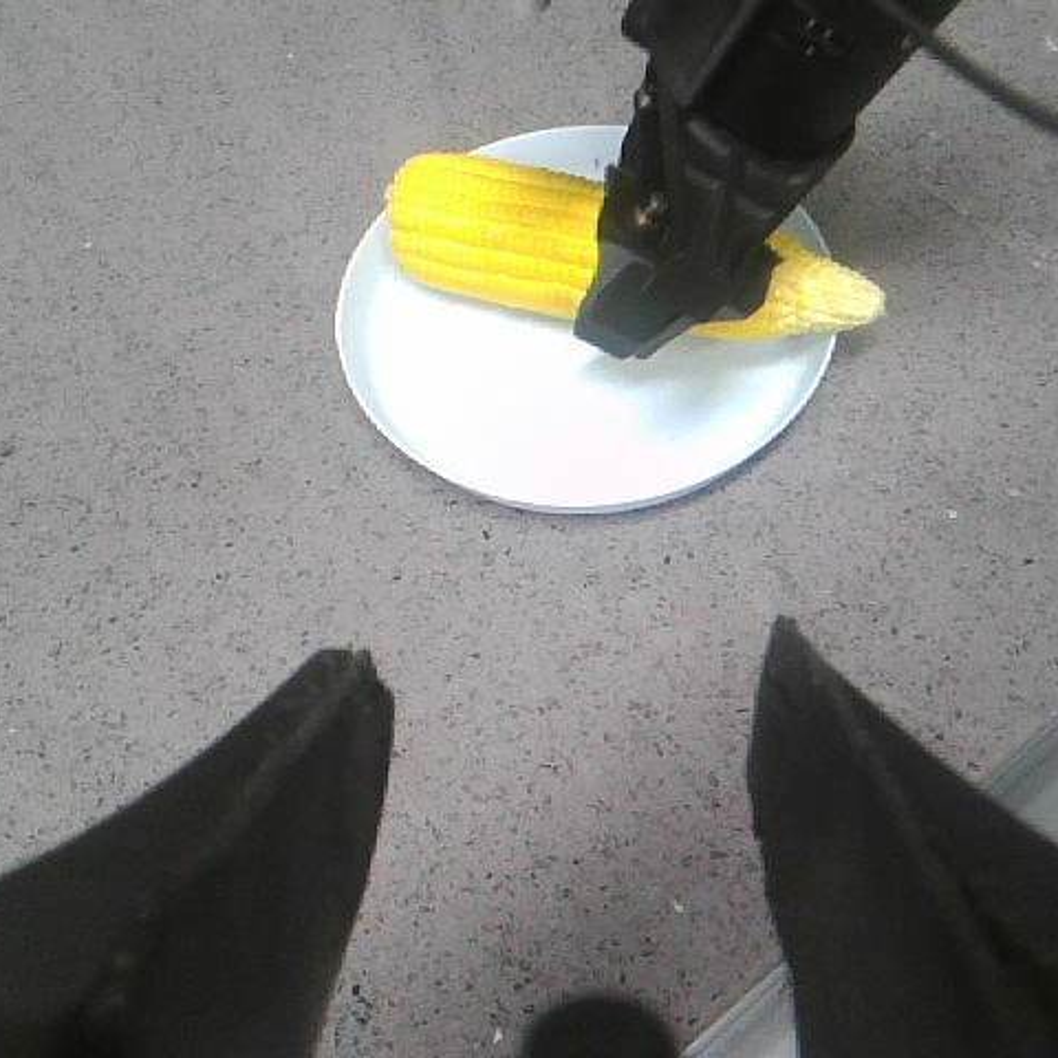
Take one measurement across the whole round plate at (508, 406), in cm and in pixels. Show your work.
Real span: about 15.9 cm
Edge pixels: (337, 330), (765, 444)
Span in pixels = sqrt((765 - 337)^2 + (444 - 330)^2) = 443 px
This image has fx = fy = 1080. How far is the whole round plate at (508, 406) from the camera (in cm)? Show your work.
Depth = focal length * real span / span in pixels = 1080 * 15.9 / 443 = 38.8 cm
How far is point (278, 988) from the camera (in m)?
0.090
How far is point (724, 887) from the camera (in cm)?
29.9
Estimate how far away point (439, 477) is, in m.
0.378
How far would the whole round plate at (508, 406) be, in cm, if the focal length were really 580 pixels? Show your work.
Depth = focal length * real span / span in pixels = 580 * 15.9 / 443 = 20.8 cm
